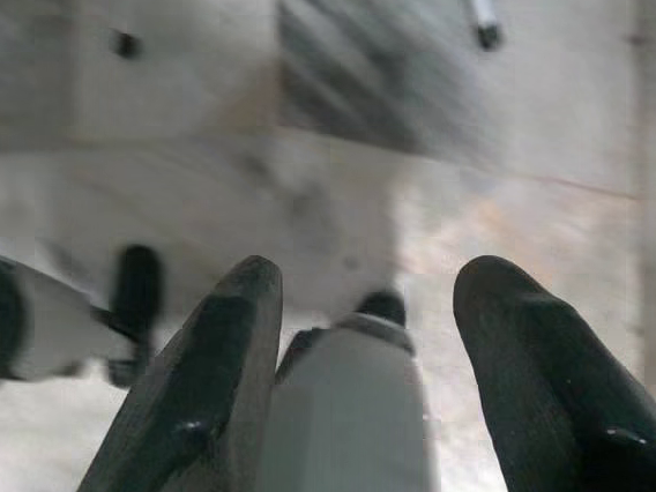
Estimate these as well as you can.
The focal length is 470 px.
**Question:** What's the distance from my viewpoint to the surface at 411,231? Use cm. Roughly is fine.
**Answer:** That's 63 centimetres.

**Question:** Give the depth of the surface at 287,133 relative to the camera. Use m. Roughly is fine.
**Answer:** 0.65 metres.

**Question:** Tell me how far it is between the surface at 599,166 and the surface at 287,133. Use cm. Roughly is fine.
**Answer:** About 41 centimetres apart.

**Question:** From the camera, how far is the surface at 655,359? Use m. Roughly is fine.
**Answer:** 0.57 metres from the camera.

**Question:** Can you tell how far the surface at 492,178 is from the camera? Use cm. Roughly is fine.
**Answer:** Approximately 62 centimetres.

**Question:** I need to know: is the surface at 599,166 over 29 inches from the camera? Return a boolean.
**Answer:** False

